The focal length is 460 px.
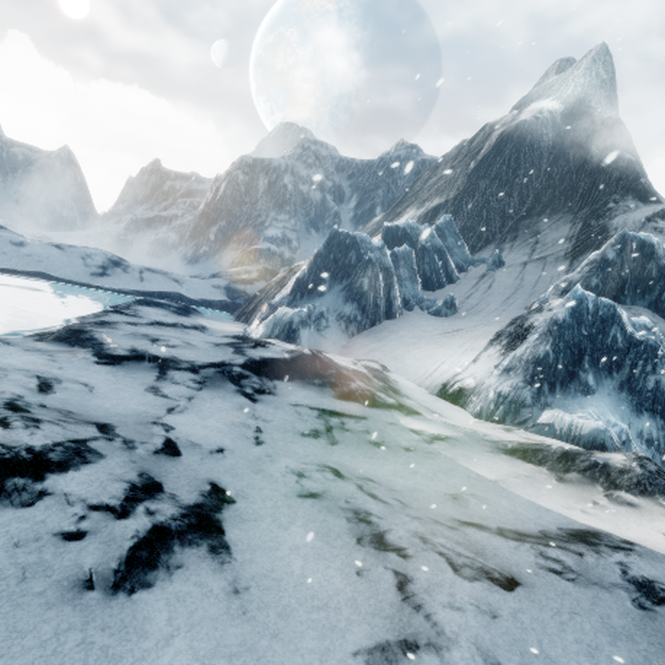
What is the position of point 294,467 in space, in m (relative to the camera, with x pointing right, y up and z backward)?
(-0.73, -2.47, -8.68)

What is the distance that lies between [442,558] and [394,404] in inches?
316

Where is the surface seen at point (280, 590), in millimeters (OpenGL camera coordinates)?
(-619, -2925, -5416)

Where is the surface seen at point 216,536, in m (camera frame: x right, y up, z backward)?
(-1.50, -2.60, -5.96)

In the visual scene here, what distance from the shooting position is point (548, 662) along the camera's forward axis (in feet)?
17.4

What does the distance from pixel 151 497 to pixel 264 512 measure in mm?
1724

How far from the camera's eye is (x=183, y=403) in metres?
10.5

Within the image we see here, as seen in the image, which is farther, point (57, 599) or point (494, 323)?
point (494, 323)

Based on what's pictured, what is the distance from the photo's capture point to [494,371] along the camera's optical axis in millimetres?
19897

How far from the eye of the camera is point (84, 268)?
39.0 m

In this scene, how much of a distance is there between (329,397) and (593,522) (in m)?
6.75

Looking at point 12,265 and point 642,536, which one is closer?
point 642,536

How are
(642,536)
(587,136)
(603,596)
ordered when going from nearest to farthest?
(603,596) < (642,536) < (587,136)

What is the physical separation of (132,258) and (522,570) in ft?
230

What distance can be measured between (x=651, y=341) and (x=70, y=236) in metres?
81.8

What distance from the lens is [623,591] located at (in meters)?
6.77

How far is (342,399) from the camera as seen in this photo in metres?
13.7

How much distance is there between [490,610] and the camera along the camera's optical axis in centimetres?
586

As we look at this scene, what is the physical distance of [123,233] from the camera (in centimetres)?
7488

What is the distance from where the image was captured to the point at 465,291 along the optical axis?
32867 millimetres

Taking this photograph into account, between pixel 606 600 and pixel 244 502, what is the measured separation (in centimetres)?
497

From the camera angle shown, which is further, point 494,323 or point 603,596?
point 494,323

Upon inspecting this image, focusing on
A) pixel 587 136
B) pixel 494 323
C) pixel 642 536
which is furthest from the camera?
pixel 587 136
